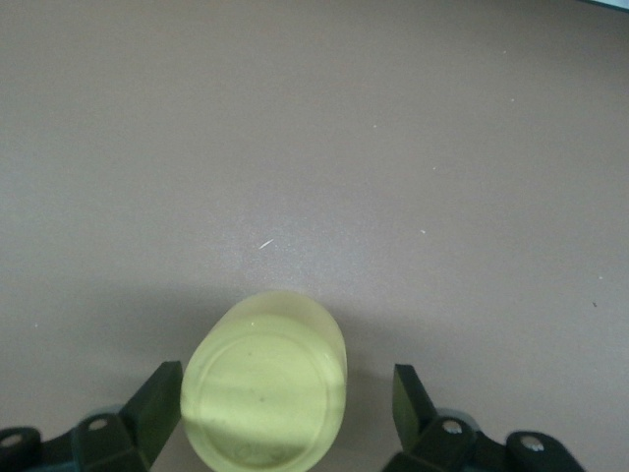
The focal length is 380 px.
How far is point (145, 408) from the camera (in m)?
0.118
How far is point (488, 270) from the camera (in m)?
0.221
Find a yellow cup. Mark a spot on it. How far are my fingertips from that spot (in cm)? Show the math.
Where the fingertips would meet: pixel (291, 376), depth ~ 16.4 cm
Yellow cup: pixel (265, 378), depth ~ 12.9 cm
Forward = object depth - fingertip depth = 12.9 - 16.4 = -3.5 cm
Right of the fingertips ~ -0.7 cm
Down from the fingertips ~ -1.2 cm
Distance = sqrt(forward**2 + right**2 + down**2) = sqrt((-3.5)**2 + (-0.7)**2 + (-1.2)**2) = 3.8 cm
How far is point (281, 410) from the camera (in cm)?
12.8
